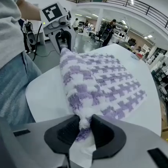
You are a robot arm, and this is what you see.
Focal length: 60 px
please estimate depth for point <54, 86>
About 7 inches
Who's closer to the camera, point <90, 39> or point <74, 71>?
Point <74, 71>
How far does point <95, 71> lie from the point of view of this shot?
About 9 inches
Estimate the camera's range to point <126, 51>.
About 25 inches
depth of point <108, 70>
About 10 inches
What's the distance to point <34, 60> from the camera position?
About 61 inches
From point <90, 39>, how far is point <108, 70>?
About 176 inches
